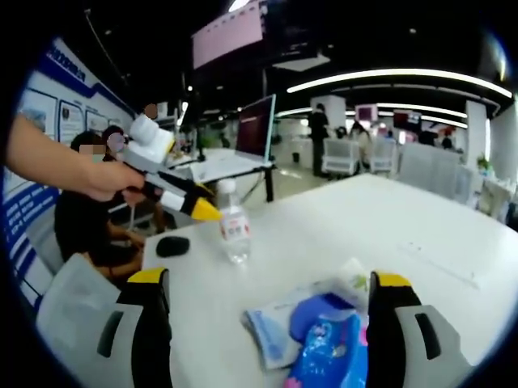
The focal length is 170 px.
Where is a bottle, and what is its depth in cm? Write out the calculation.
Position in the image: (235, 226)
Edges: (220, 222), (247, 219)
Apparent size = √((247 − 220)² + (222 − 219)²) = 27 px
Real size ≈ 5.1 cm
Distance = focal length × real size / apparent size = 170 × 5.1 / 27 = 32.1 cm
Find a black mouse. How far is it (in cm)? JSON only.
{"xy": [171, 246], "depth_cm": 37.6}
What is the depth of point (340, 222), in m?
0.46
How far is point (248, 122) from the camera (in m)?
0.70
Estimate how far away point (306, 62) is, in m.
2.49
